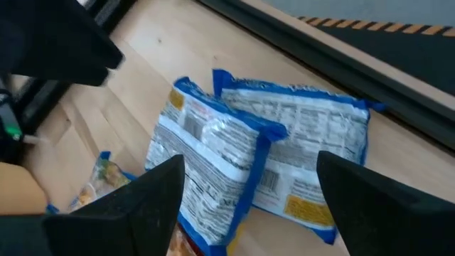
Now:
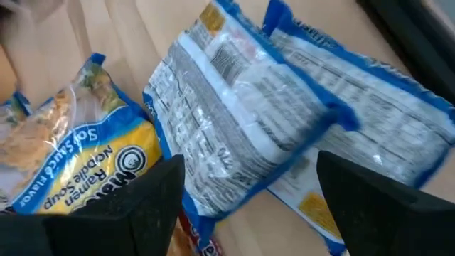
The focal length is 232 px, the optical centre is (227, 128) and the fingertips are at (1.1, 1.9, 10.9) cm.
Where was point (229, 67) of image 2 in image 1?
[195, 127]
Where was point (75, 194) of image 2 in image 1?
out of view
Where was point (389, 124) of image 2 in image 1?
[321, 125]
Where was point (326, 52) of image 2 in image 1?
[262, 92]
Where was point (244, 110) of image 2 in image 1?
[212, 153]
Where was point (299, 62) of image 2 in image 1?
[247, 105]
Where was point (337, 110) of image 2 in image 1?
[263, 130]
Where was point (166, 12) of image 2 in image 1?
[146, 103]
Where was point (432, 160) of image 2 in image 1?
[362, 138]
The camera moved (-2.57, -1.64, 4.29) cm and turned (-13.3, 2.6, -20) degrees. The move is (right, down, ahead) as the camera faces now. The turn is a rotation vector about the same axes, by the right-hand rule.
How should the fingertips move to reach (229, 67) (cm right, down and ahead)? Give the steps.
Same point in image 1: (195, 127)
Lens distortion: small
With the camera's turn undone = (195, 127) rotated by (13.3, -2.6, 20) degrees = (195, 60)
Disparity in x = 195 - 229 = -34 px
Pixels from centre = 195 - 227 = -32 px
Depth = (focal length * move right - pixels from centre * move ahead) / disparity = (232 * (-2.57) - (-32) * 4.29) / (-34) = (-596.24 - (-137.28)) / (-34) = -458.96 / (-34) = 13.5 cm
Right of the camera = (x - centre x) * depth / focal length = (229 - 227) * 13.5 / 232 = 0.1 cm
Down from the camera = (y - centre y) * depth / focal length = (67 - 128) * 13.5 / 232 = -3.5 cm
From the fingertips = (right, down, depth) - fingertips = (0.1, -3.5, 13.5) - (1.1, 1.9, 10.9) = (-1.0, -5.4, 2.6) cm
If I closed now, would that point be between the fingertips? no
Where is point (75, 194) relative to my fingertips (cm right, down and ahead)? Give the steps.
Same point in image 1: out of view, so can't triangulate
Depth ≈ 17.3 cm
Right of the camera ≈ -11.5 cm
Down from the camera ≈ 5.0 cm
From the fingertips = (right, down, depth) - fingertips = (-11.5, 5.0, 17.3) - (1.1, 1.9, 10.9) = (-12.6, 3.1, 6.4) cm
If I closed now, would that point be between the fingertips? no
